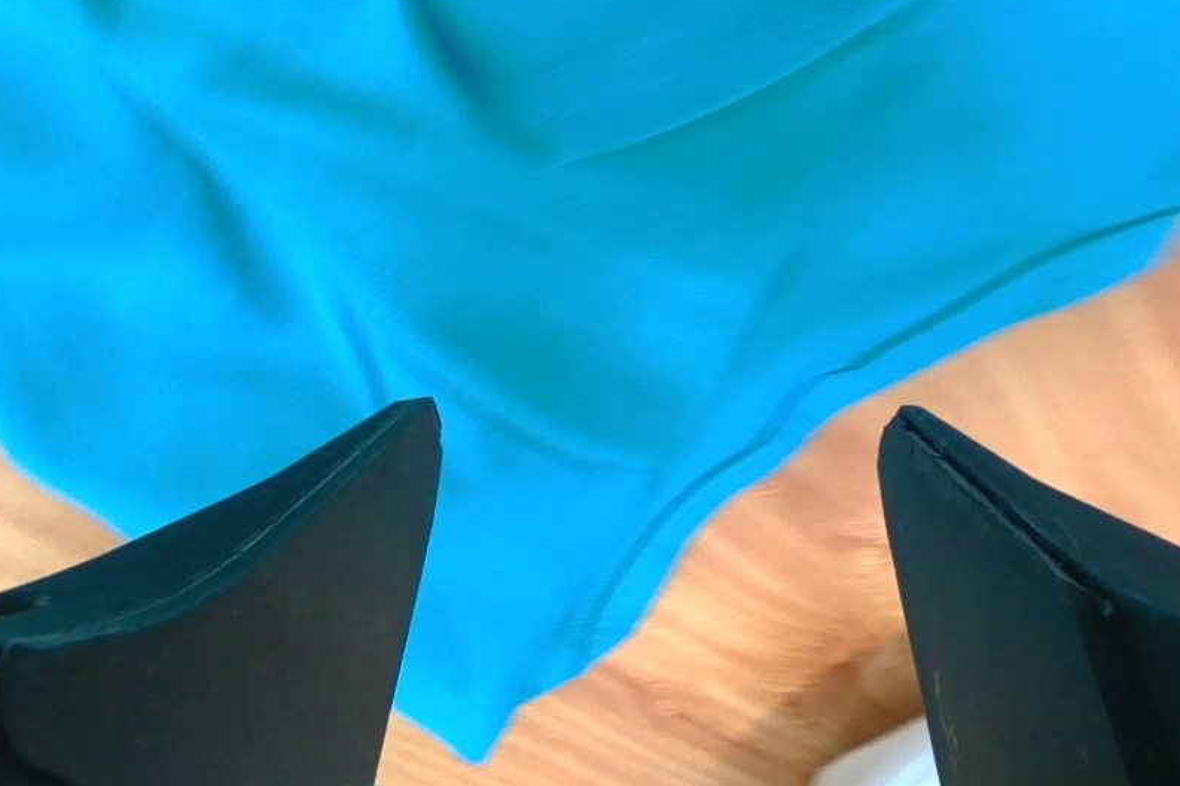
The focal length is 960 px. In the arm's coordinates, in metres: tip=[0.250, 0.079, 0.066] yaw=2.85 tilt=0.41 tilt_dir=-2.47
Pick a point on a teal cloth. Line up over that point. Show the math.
Teal cloth: pixel (588, 104)
Where the gripper would land: (593, 258)
Offset right in the image ≈ 0.001 m
Offset up in the image ≈ 0.033 m
Image right, in the arm's axes = (cos(yaw), sin(yaw)) = (cos(2.85), sin(2.85)) = (-0.958, 0.287)
Image up, in the arm's axes = (-sin(yaw), cos(yaw)) = (-0.287, -0.958)
Move = offset right × image right + offset up × image up = 0.001 × (-0.958, 0.287) + 0.033 × (-0.287, -0.958) = (-0.010, -0.031) m
New position = tip + move = (0.250, 0.079) + (-0.010, -0.031) = (0.240, 0.048) m
Distance to move = √((-0.010)² + (-0.031)²) = 0.033 m
Lined up before the move (within 0.02 m)? 0.033 ≥ 0.02, so no
